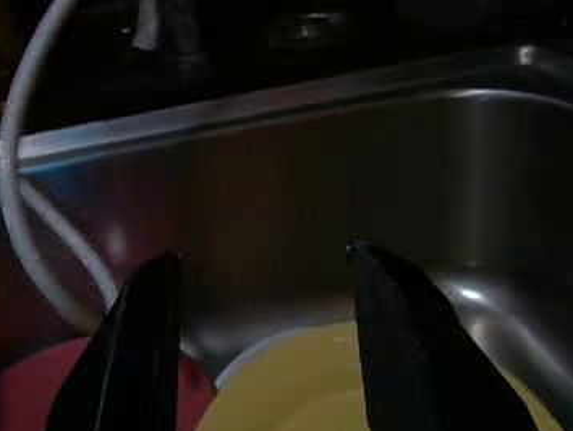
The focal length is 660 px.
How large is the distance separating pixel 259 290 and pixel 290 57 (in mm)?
182

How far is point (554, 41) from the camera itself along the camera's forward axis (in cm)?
49.5

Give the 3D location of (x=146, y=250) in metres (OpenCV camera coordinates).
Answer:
(-0.106, 0.026, 0.487)

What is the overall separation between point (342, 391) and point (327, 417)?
0.018m

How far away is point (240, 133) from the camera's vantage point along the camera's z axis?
47.0 centimetres

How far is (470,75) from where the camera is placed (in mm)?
498

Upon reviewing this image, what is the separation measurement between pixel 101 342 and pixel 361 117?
41.3 cm

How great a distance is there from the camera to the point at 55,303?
31.9 centimetres

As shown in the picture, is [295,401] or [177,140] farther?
[177,140]

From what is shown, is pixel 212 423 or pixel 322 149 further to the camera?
pixel 322 149

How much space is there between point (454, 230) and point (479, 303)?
58 millimetres

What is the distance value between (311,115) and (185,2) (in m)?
0.124

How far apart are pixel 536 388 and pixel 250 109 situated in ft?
0.900

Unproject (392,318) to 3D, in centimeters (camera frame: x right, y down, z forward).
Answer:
(1.4, 1.4, 9.1)

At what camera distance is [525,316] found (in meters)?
0.500

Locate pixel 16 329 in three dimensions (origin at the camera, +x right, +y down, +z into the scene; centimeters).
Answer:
(-20.5, 8.7, 48.3)

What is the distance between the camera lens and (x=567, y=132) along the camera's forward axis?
44.3 cm

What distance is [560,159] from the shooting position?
1.475 feet

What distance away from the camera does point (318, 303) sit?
1.715 feet

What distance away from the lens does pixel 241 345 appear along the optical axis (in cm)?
50.2
